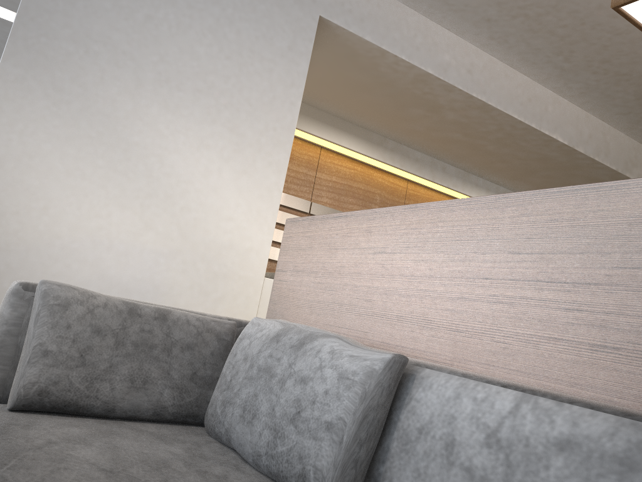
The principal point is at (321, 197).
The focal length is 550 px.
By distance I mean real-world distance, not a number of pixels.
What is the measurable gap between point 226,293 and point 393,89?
5.88 ft

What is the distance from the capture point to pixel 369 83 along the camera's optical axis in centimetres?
353

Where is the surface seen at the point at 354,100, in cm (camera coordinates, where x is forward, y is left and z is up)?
(384, -23, 67)

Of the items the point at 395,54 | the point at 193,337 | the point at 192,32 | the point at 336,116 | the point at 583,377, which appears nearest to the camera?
the point at 583,377

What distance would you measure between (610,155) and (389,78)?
196 centimetres

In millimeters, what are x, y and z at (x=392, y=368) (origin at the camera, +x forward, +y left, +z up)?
(1047, -136, -322)

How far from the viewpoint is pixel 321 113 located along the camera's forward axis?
4.13 metres

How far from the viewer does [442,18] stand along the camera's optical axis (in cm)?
324

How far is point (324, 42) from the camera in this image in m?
3.13

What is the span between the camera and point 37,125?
211 centimetres

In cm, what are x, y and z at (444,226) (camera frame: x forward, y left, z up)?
(134, -30, -7)

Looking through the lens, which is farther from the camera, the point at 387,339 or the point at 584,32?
the point at 584,32

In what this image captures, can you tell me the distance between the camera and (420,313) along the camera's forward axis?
4.34 ft

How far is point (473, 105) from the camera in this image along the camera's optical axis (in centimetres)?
355

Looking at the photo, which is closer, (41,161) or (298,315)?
(298,315)

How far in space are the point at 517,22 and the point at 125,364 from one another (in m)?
2.76

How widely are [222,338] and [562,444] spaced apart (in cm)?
102

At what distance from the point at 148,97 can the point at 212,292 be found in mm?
880

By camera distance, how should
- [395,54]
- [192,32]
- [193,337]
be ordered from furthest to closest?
[395,54]
[192,32]
[193,337]

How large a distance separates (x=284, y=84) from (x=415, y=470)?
2.06m

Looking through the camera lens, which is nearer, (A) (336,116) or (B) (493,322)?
(B) (493,322)

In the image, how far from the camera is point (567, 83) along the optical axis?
3698 millimetres

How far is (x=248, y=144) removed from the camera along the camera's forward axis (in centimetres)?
257
